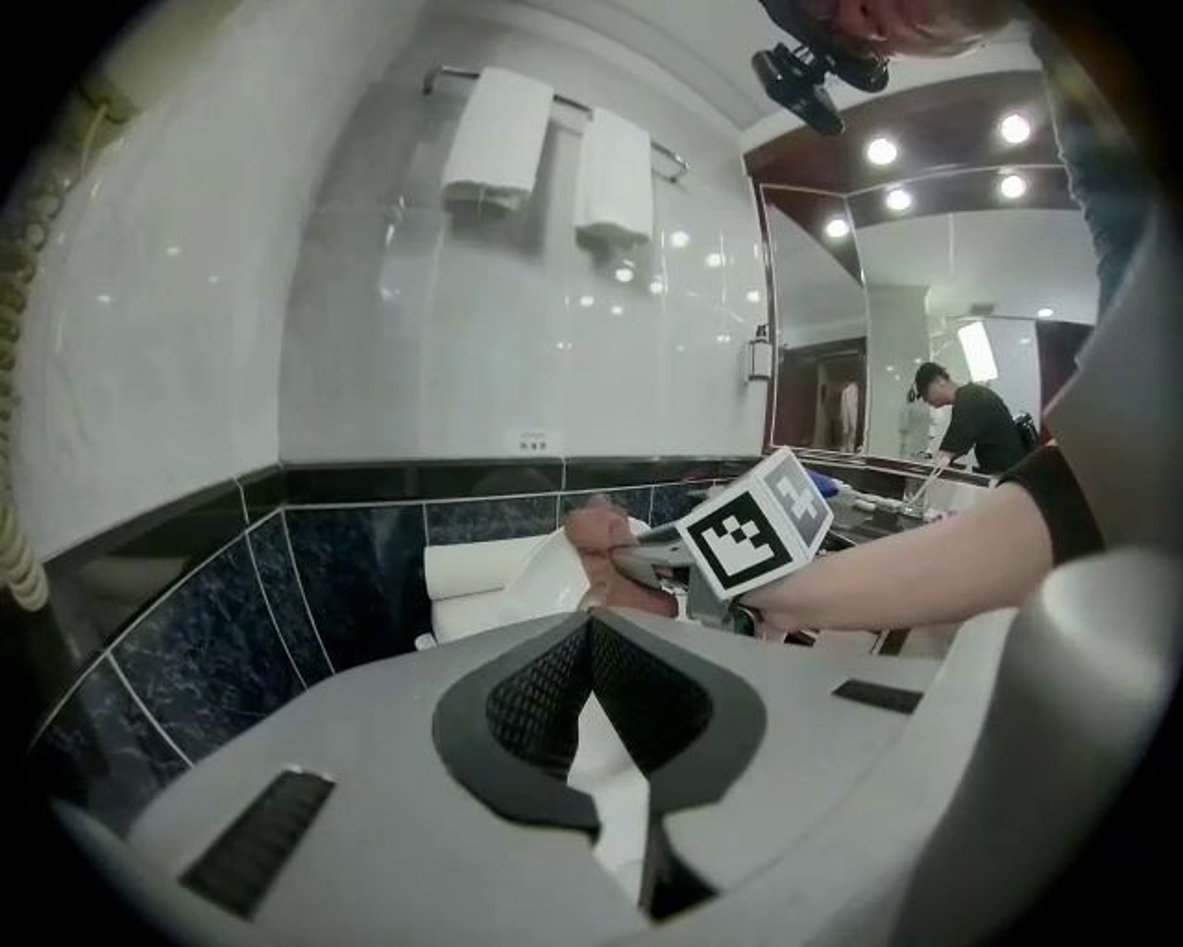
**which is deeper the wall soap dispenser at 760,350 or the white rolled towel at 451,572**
wall soap dispenser

